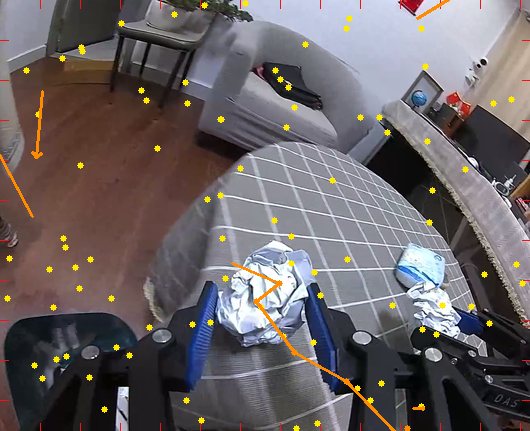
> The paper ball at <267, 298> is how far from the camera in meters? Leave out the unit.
0.101
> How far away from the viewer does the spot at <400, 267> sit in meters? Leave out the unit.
0.240
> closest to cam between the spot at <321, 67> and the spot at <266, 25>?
spot at <266, 25>
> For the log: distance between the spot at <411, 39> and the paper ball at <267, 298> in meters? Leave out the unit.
1.868
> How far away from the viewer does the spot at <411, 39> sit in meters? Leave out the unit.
1.145
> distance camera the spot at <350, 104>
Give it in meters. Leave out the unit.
1.075
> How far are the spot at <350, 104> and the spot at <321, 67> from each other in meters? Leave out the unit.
0.378
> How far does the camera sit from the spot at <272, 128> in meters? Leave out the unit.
1.026
